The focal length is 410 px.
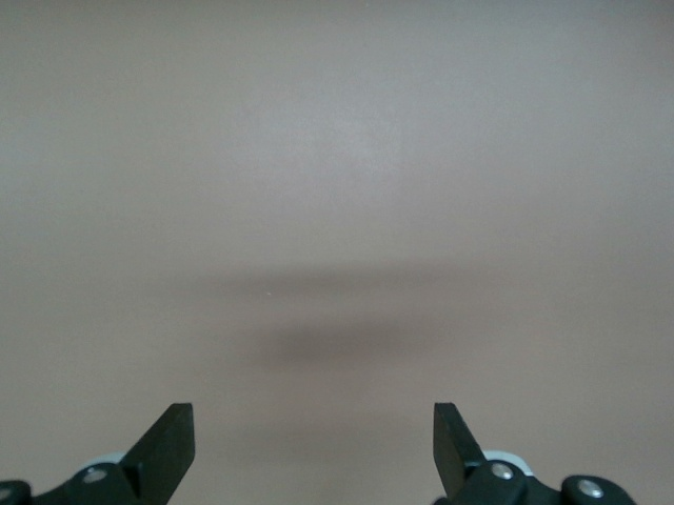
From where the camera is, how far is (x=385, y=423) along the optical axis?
1.839 ft

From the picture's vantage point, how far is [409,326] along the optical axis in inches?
21.26

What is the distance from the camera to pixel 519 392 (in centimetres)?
55.5

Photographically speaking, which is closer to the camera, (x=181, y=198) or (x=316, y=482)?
(x=181, y=198)

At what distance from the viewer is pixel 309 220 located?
0.518 meters

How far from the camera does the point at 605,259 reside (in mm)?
527

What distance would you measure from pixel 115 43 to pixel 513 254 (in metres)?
0.555

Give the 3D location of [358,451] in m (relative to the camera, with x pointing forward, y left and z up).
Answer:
(0.567, -0.026, -0.272)

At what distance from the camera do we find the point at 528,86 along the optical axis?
494 millimetres

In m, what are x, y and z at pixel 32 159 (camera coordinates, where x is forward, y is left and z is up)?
(0.505, 0.385, 0.122)

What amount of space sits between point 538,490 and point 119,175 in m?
0.546

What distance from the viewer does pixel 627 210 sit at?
0.517 metres

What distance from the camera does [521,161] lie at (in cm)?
50.8

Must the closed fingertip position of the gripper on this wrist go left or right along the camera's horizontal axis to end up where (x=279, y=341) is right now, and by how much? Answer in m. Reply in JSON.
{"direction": "left", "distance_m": 0.070}

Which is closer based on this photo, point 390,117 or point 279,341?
point 390,117

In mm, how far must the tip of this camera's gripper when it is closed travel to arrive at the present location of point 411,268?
381

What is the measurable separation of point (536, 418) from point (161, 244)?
55.7cm

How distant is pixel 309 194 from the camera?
51.3cm

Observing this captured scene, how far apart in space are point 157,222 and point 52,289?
17.0 centimetres

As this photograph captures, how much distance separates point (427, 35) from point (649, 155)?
316 mm

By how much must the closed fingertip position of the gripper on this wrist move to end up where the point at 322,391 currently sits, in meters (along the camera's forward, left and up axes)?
(0.389, 0.013, -0.121)

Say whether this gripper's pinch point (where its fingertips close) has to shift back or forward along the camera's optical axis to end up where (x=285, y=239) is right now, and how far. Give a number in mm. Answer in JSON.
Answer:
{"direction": "forward", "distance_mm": 358}

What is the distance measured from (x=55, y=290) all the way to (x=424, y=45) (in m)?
0.563

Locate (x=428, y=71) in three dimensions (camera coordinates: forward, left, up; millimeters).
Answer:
(491, -106, 225)

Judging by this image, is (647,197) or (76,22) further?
(647,197)
